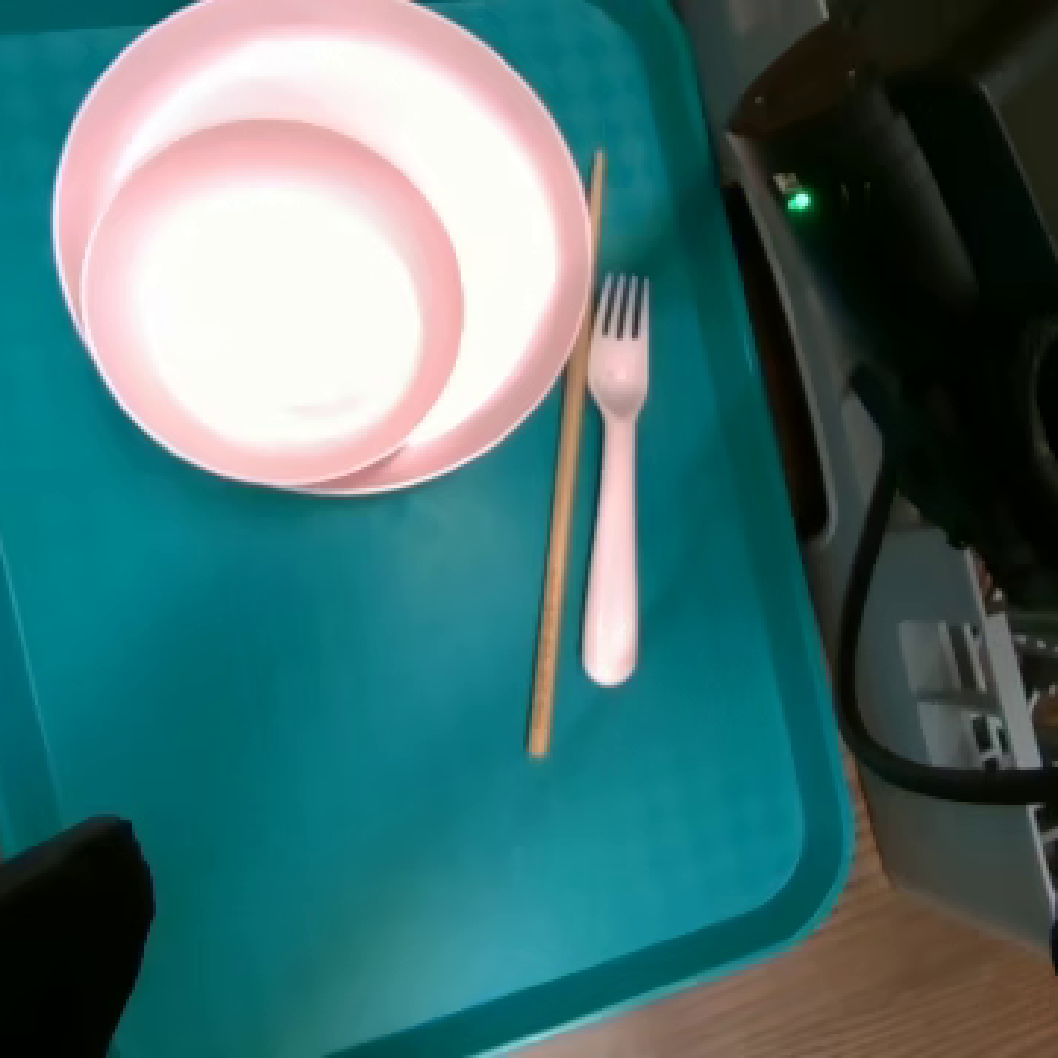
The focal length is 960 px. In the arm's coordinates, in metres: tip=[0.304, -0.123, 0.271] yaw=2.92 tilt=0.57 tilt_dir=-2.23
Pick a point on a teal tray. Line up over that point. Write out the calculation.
Teal tray: pixel (245, 648)
Going straight down, the gripper lands at: (408, 661)
Error right in the image ~ -0.059 m
Error up in the image ~ 0.005 m
Image right, in the arm's axes = (cos(yaw), sin(yaw)) = (cos(2.92), sin(2.92)) = (-0.976, 0.220)
Image up, in the arm's axes = (-sin(yaw), cos(yaw)) = (-0.220, -0.976)
Move = error right * image right + error up * image up = -0.059 * (-0.976, 0.220) + 0.005 * (-0.220, -0.976) = (0.056, -0.018) m
Target = tip + move = (0.304, -0.123) + (0.056, -0.018) = (0.360, -0.141) m
Distance to move = sqrt(0.056**2 + (-0.018)**2) = 0.059 m
Already lined up (within 0.02 m)? 0.059 >= 0.02, so no
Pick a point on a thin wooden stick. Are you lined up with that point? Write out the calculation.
Thin wooden stick: pixel (598, 166)
Going straight down, the gripper lands at: (408, 661)
Error right in the image ~ 0.070 m
Error up in the image ~ 0.197 m
Image right, in the arm's axes = (cos(yaw), sin(yaw)) = (cos(2.92), sin(2.92)) = (-0.976, 0.220)
Image up, in the arm's axes = (-sin(yaw), cos(yaw)) = (-0.220, -0.976)
Move = error right * image right + error up * image up = 0.070 * (-0.976, 0.220) + 0.197 * (-0.220, -0.976) = (-0.112, -0.177) m
Target = tip + move = (0.304, -0.123) + (-0.112, -0.177) = (0.192, -0.300) m
Distance to move = sqrt((-0.112)**2 + (-0.177)**2) = 0.209 m
Lined up (within 0.02 m)? 0.209 >= 0.02, so no
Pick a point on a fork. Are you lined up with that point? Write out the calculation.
Fork: pixel (618, 339)
Going straight down, the gripper lands at: (408, 661)
Error right in the image ~ 0.078 m
Error up in the image ~ 0.126 m
Image right, in the arm's axes = (cos(yaw), sin(yaw)) = (cos(2.92), sin(2.92)) = (-0.976, 0.220)
Image up, in the arm's axes = (-sin(yaw), cos(yaw)) = (-0.220, -0.976)
Move = error right * image right + error up * image up = 0.078 * (-0.976, 0.220) + 0.126 * (-0.220, -0.976) = (-0.104, -0.106) m
Target = tip + move = (0.304, -0.123) + (-0.104, -0.106) = (0.200, -0.229) m
Distance to move = sqrt((-0.104)**2 + (-0.106)**2) = 0.148 m
Lined up (within 0.02 m)? 0.148 >= 0.02, so no
